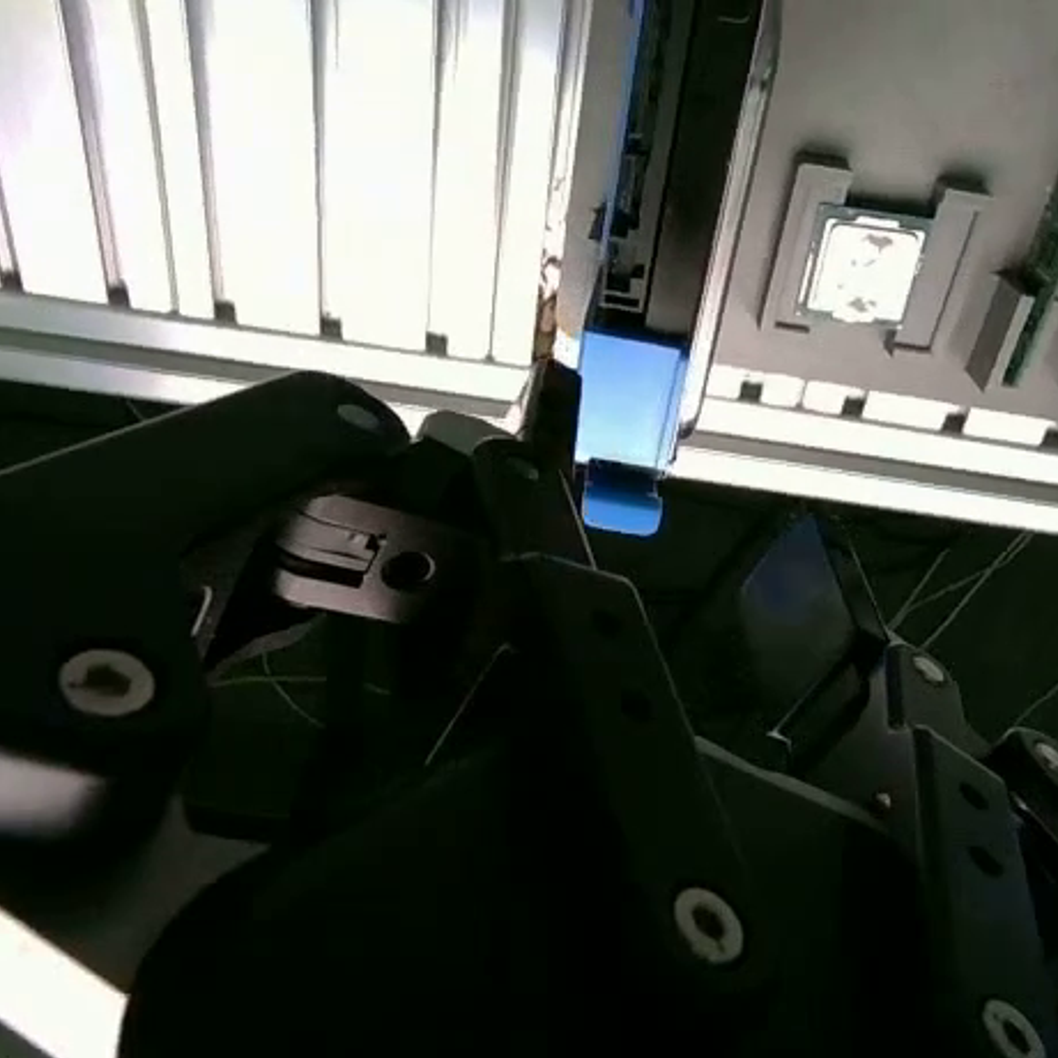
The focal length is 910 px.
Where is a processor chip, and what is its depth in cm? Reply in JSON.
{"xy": [863, 254], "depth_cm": 29.8}
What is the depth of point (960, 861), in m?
0.08
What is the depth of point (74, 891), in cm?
6.2
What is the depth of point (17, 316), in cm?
34.2
